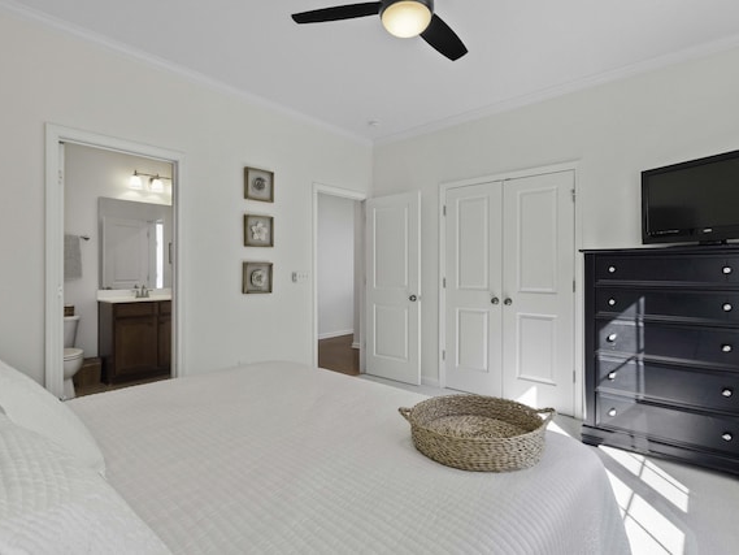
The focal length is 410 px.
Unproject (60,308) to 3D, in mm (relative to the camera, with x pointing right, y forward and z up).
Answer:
(-1971, 2622, -199)

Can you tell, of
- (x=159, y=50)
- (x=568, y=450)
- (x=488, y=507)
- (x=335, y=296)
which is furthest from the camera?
(x=335, y=296)

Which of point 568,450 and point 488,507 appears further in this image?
point 568,450

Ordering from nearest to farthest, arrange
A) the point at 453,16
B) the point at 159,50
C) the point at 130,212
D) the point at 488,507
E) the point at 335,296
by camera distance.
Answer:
the point at 488,507
the point at 453,16
the point at 159,50
the point at 130,212
the point at 335,296

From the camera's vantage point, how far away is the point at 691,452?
2324mm

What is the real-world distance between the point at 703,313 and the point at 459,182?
226 cm

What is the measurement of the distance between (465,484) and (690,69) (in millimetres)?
3281

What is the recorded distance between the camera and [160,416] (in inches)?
59.4

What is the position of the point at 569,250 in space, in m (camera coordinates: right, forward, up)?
(1.63, 3.29, 0.22)

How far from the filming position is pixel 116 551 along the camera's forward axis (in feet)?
1.79

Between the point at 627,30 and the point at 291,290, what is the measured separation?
323cm

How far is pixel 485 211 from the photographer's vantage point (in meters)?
3.78

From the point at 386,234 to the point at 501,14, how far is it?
7.97 ft

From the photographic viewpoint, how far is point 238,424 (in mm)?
1440

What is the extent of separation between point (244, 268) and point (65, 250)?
7.13 ft

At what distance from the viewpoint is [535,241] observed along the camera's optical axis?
3473mm

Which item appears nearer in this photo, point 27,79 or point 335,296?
point 27,79

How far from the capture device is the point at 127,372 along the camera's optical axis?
4103 mm

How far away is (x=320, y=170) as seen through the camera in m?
4.17

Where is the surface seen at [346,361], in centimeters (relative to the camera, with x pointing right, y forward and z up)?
(-30, 529, -110)

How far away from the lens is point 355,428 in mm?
1403

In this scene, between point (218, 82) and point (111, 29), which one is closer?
point (111, 29)

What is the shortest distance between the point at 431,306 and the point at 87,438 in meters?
3.36
